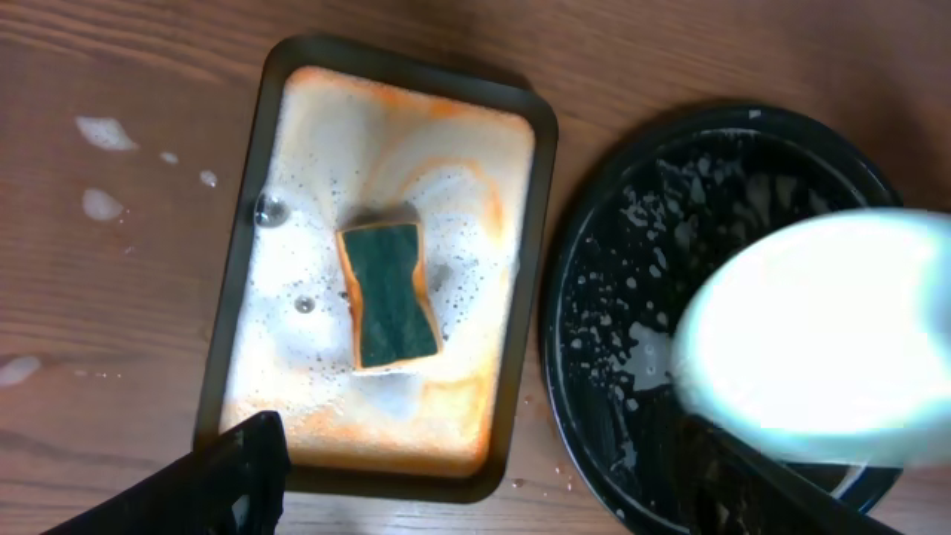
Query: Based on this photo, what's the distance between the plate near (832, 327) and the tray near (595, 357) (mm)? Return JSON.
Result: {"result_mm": 162}
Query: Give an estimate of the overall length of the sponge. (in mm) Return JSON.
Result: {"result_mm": 102}
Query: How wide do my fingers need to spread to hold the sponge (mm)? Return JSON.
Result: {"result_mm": 50}
